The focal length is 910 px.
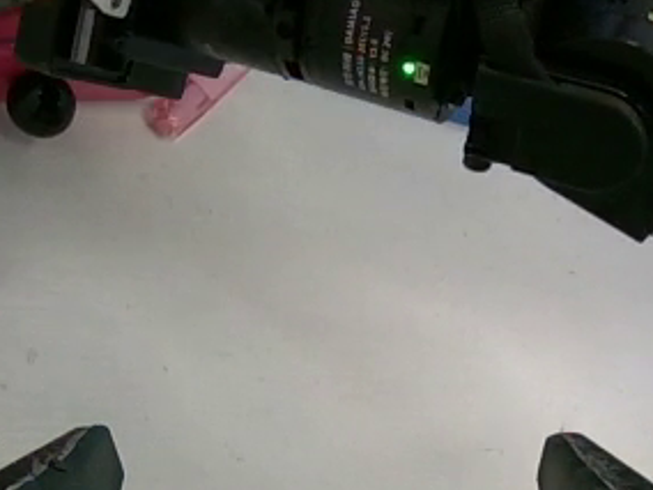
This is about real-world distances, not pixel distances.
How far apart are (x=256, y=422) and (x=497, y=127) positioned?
0.786 feet

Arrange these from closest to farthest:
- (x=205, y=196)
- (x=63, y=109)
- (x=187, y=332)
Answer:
1. (x=63, y=109)
2. (x=187, y=332)
3. (x=205, y=196)

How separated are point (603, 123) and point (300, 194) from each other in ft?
1.001

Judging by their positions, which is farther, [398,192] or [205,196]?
[398,192]

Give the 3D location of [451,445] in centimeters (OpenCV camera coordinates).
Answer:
(7.8, 12.4, 54.8)

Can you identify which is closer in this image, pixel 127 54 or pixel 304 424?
pixel 127 54

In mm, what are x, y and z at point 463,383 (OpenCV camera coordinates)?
(89, 90, 577)

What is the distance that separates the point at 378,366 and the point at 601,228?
33.3 cm

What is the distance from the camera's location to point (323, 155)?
579mm

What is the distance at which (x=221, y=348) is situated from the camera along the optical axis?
465 mm

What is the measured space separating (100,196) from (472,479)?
27.9 cm

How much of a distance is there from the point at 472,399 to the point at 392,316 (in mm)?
80

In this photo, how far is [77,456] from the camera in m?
0.129

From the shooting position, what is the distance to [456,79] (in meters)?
0.292

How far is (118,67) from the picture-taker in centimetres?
32.3

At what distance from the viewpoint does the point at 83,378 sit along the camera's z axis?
1.339ft

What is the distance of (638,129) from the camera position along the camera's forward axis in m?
0.258

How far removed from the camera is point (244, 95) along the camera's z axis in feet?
1.816

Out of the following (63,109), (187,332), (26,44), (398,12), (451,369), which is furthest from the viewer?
(451,369)

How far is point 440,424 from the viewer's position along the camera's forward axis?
548mm

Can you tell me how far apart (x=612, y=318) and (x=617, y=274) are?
0.159 ft

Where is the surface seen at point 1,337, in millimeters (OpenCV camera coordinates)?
(-140, 40, 391)
